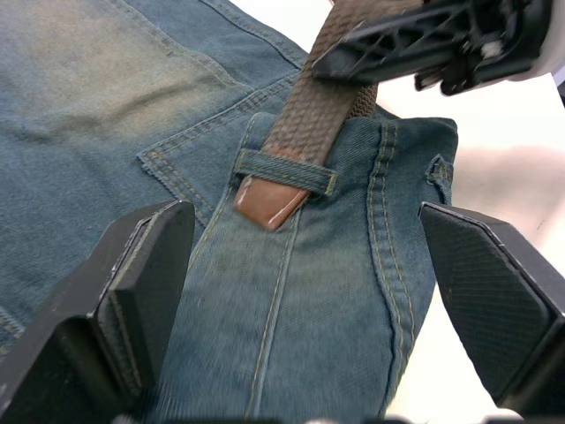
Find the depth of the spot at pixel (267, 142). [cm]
20.0 cm
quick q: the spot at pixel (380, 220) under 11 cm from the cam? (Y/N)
N
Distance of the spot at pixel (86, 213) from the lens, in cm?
16.7 cm
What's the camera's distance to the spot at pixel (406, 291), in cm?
16.5 cm
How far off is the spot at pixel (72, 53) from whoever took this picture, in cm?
23.3 cm
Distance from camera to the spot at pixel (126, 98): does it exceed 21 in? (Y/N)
N
